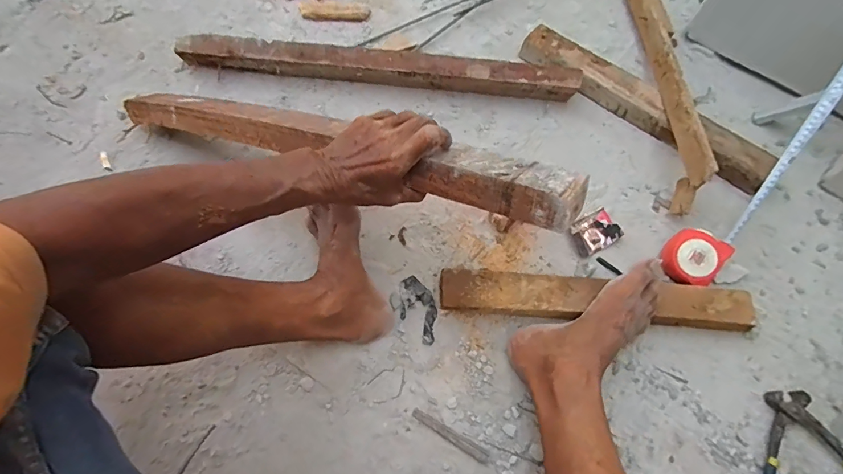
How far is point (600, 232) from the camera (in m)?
0.633
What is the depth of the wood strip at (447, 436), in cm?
52.1
